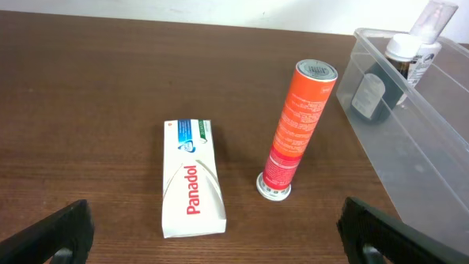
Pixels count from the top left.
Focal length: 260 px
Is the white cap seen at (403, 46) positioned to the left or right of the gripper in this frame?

right

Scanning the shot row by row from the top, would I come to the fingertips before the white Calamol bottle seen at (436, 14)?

no

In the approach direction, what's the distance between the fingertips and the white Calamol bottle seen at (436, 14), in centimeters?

25.6 cm

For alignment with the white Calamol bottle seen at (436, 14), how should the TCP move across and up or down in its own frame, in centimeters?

25.8 cm to the right, 5.4 cm up

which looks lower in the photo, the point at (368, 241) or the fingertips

the point at (368, 241)

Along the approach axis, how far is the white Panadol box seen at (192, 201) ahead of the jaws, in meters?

0.090 m

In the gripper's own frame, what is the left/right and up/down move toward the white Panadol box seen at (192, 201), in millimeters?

21 mm to the left, 79 mm down

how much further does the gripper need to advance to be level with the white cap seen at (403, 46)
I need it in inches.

10.3 in

